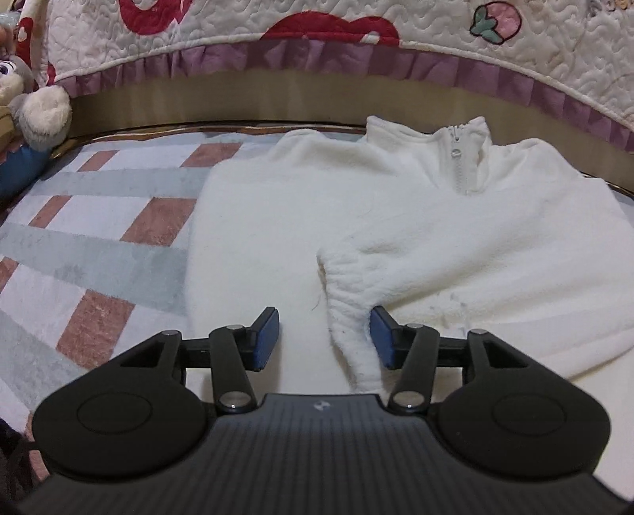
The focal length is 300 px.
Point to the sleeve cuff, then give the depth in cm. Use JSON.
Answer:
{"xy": [349, 312], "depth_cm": 15.2}

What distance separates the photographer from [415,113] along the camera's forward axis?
0.379 meters

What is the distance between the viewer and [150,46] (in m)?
0.351

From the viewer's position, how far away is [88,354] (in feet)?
0.545

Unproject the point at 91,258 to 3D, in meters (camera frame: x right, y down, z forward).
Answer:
(-0.234, 0.012, 0.236)

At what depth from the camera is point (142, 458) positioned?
38mm

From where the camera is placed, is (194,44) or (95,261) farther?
(194,44)

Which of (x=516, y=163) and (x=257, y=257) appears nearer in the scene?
(x=257, y=257)

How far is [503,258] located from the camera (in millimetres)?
176

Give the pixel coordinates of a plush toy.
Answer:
(35, 115)

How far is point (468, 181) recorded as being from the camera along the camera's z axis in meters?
0.269

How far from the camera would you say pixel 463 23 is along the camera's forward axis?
269 millimetres

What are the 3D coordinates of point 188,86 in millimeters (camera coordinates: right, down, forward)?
(-220, -265, 404)

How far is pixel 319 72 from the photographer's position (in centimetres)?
35.4

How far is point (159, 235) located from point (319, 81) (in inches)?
11.61

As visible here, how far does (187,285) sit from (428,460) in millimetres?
170

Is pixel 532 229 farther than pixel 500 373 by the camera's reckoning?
Yes

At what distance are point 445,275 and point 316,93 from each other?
1.103 ft

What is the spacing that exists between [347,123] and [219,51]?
216mm
